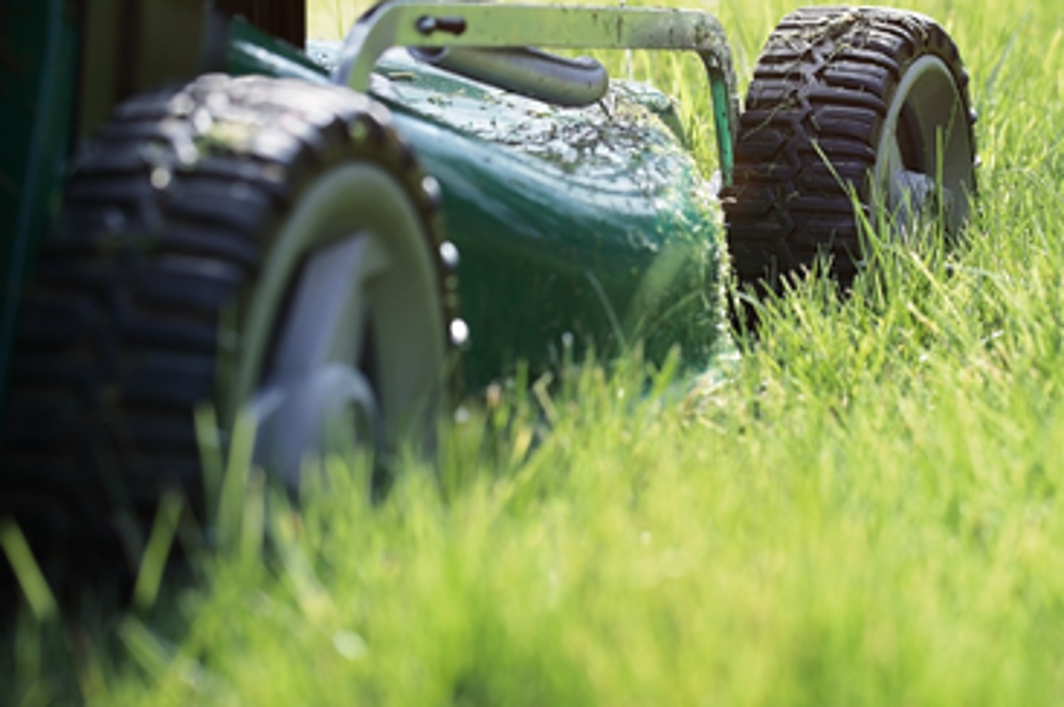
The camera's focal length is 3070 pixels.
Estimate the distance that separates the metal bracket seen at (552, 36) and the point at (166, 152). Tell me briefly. ~45 cm
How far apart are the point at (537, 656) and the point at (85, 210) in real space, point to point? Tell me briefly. My estimate is 25 cm.
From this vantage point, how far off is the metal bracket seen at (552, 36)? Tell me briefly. Approximately 160 cm.
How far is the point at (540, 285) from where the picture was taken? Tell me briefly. Somewhere near 154 cm.
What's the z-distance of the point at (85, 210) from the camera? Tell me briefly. Close to 116 cm.
